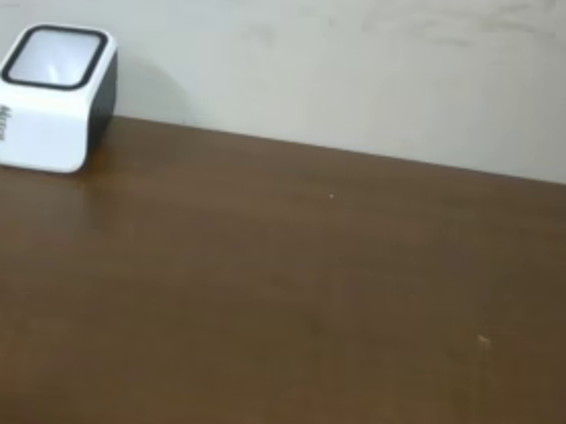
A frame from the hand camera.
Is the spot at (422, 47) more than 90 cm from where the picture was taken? No
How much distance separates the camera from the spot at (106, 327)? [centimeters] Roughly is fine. 37 cm
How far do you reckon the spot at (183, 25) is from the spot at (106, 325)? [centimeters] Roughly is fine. 33 cm
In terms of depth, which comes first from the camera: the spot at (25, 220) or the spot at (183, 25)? The spot at (25, 220)
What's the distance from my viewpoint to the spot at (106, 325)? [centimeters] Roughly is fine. 37 cm
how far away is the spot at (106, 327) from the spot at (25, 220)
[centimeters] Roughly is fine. 13 cm
